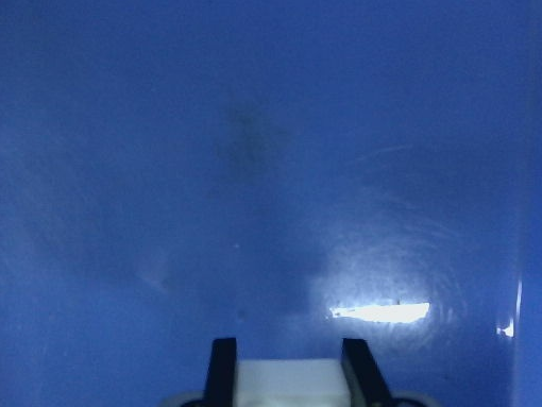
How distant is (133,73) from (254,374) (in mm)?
108

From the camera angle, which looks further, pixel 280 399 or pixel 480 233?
pixel 480 233

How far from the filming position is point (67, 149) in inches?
6.77

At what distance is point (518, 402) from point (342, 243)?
0.098 metres

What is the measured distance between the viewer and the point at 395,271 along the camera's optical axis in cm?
19.0

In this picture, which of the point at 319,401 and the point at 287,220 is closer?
the point at 319,401

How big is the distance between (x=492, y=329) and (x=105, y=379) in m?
0.150

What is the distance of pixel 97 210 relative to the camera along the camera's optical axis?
176 millimetres

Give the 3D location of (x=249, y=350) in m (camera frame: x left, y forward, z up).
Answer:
(0.008, 0.188, -0.055)

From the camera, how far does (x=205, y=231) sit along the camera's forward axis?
0.592 ft

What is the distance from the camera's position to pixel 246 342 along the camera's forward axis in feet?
0.614

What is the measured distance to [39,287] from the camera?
0.582 feet

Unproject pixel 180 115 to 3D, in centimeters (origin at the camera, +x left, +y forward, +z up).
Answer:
(3.2, 17.4, 3.2)

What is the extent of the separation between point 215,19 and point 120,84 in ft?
0.132

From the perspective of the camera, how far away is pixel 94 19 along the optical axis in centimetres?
16.7

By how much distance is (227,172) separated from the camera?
0.178m

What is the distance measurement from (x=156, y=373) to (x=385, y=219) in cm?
10.3

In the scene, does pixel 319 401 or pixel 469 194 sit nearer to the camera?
pixel 319 401

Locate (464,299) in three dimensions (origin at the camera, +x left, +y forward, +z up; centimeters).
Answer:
(-7.5, 19.4, -3.7)

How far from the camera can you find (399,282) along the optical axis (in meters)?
0.190

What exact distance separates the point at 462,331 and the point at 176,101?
14.0cm
